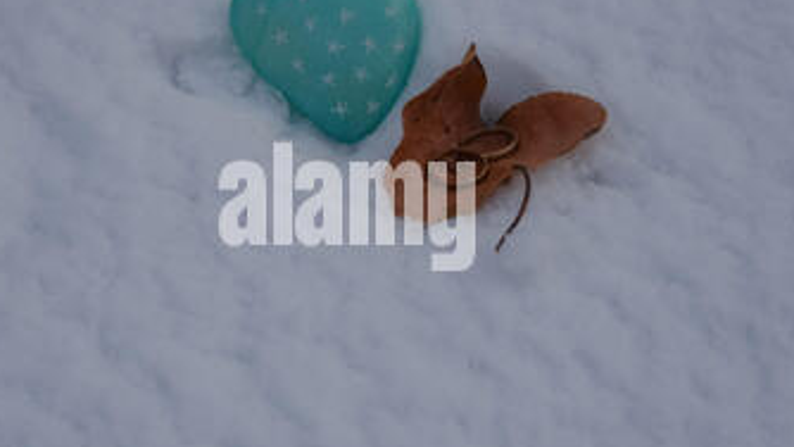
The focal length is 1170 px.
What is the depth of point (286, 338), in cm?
39.6
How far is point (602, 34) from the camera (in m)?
0.44
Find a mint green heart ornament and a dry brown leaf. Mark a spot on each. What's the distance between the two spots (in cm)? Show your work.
Mint green heart ornament: at (331, 39), depth ≈ 41.4 cm
Dry brown leaf: at (474, 139), depth ≈ 41.2 cm
Difference across the image ≈ 6.1 cm
Depth difference = 41.4 − 41.2 = 0.2 cm
Total distance = √(difference across the image² + depth difference²) = √(6.1² + 0.2²) = 6.1 cm
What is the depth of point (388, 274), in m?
0.41
